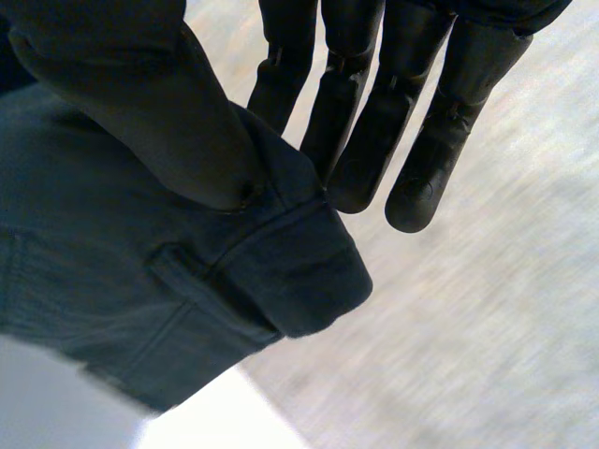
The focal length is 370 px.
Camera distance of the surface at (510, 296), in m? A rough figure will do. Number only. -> 0.53
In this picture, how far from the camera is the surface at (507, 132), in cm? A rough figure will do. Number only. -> 57
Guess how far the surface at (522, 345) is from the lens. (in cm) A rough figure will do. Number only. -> 51
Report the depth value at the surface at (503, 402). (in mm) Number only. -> 507
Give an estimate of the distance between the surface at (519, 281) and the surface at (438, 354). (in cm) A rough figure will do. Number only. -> 16
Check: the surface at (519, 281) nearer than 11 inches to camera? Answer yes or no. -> no
